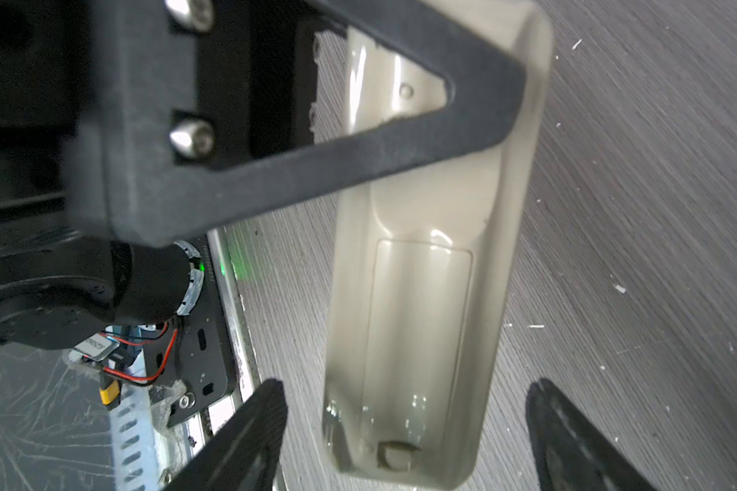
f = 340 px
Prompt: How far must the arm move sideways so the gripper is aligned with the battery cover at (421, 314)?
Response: right by 5 mm

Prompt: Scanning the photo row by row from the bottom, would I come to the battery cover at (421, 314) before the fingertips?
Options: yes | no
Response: no

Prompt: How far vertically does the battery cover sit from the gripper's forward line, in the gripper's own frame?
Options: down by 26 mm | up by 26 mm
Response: up by 26 mm

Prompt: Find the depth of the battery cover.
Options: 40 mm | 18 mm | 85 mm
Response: 85 mm

